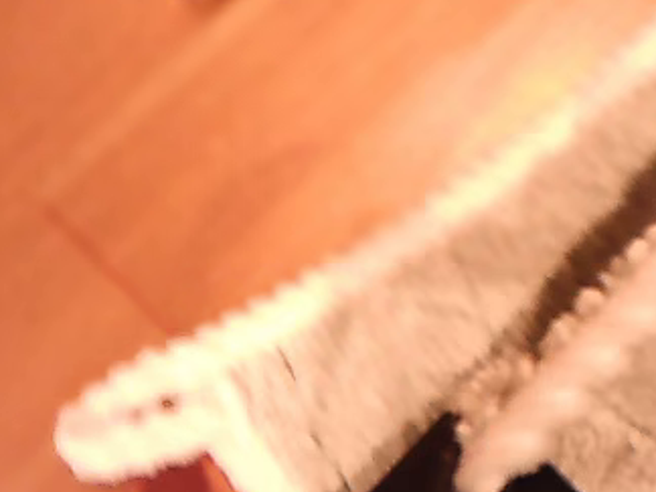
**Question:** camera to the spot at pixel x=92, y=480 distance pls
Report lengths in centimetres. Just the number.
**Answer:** 19.8

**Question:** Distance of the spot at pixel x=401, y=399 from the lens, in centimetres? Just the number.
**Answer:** 19.3

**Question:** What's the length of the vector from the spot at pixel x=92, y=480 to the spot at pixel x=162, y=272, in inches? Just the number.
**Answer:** 1.8

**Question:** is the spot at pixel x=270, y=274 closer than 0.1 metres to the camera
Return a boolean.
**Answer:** False

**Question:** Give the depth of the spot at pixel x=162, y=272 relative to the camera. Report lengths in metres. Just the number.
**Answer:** 0.204

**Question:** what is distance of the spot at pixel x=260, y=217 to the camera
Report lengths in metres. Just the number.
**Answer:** 0.204

